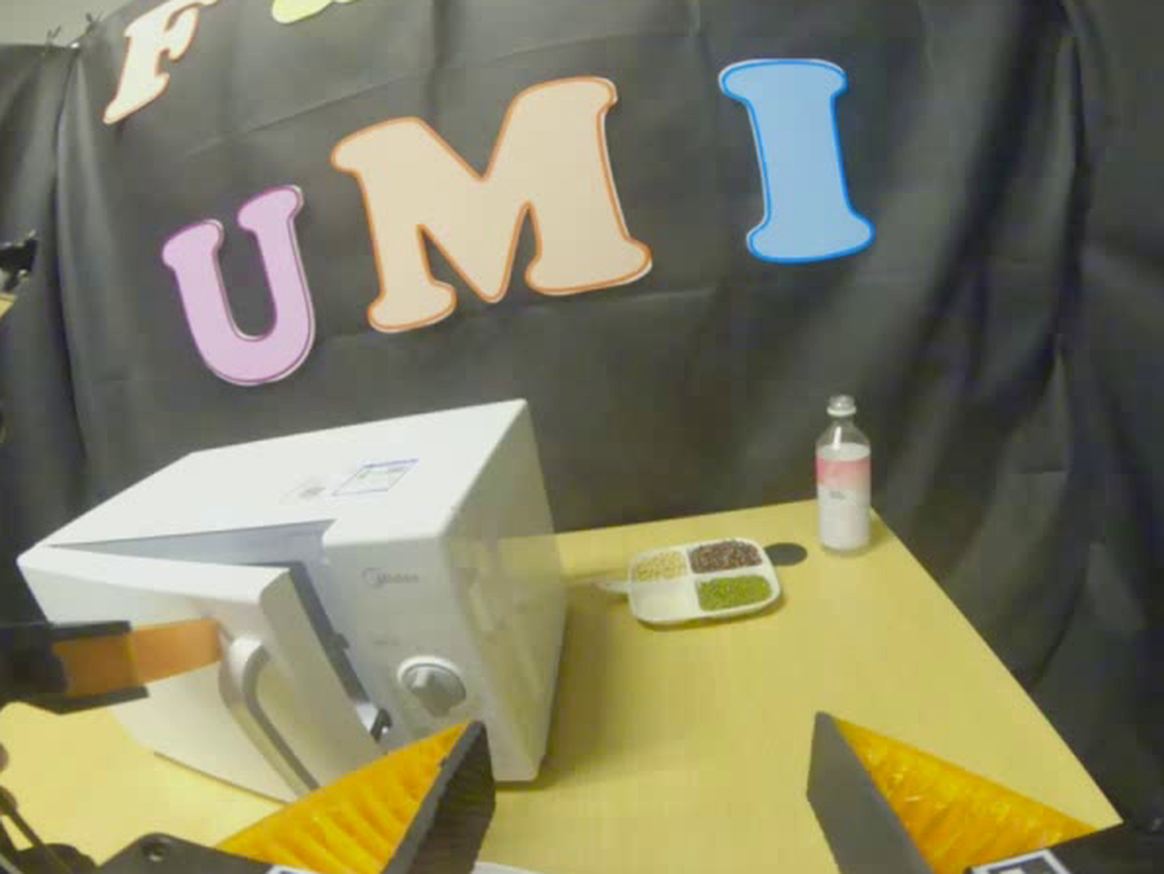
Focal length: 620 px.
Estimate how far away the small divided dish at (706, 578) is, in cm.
65.2
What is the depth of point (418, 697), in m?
0.348
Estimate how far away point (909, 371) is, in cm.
71.5
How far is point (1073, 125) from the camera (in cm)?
52.7
